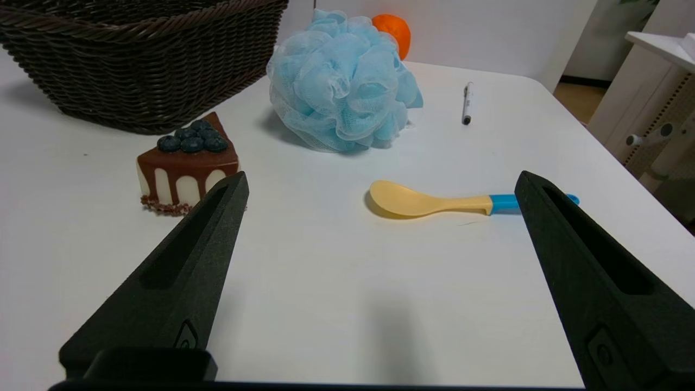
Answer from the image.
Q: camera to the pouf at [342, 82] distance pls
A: 29 cm
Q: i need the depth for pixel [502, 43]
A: 57 cm
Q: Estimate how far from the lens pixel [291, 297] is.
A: 22 cm
